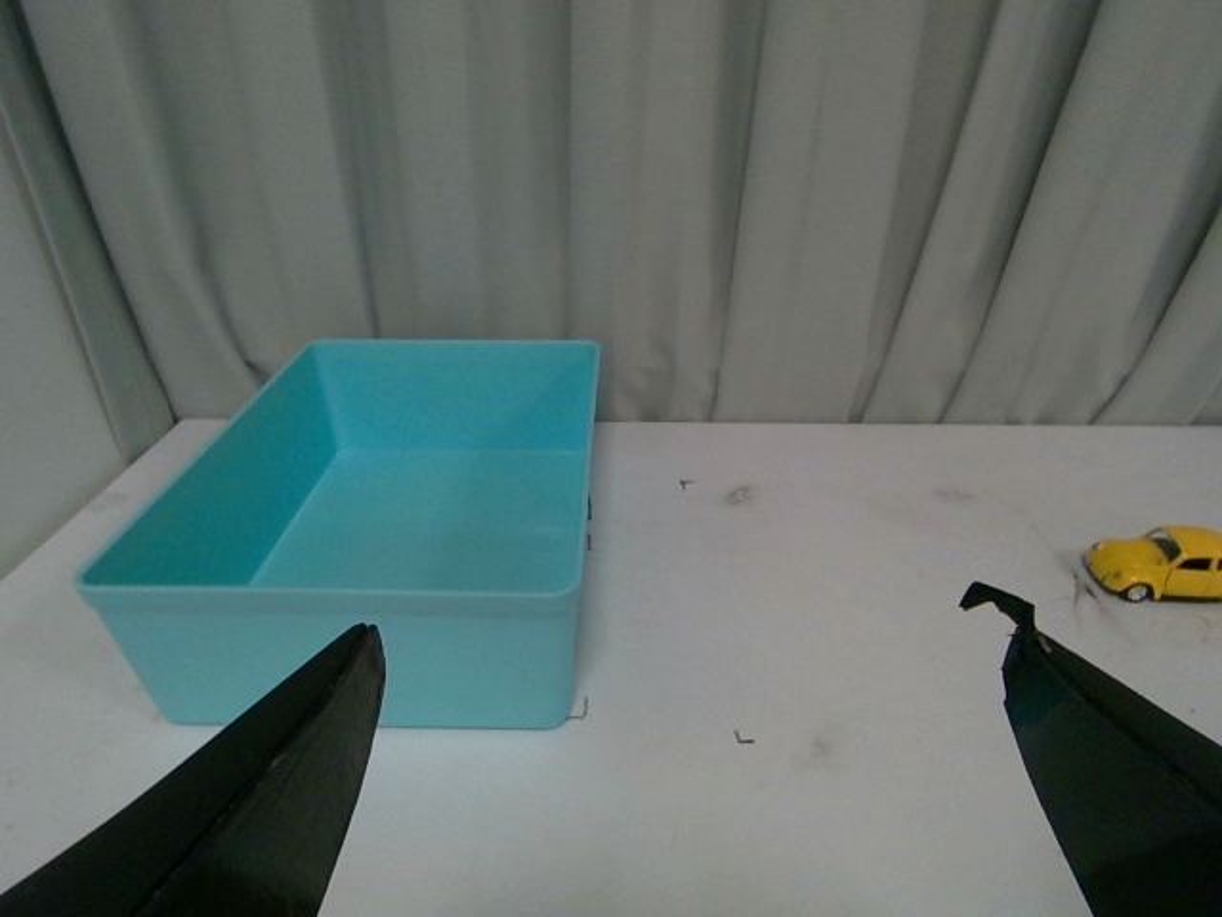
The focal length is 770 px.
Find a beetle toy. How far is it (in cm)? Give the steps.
Location: (1165, 562)
Opposite edges: (1152, 530), (1152, 600)
Span in the image = 600 - 530 = 70 px
Actual span: about 4.6 cm
Depth = focal length * actual span / span in the image = 770 * 4.6 / 70 = 50.6 cm
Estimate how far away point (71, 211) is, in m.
0.57
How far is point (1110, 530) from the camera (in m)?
0.59
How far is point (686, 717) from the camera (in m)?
0.42
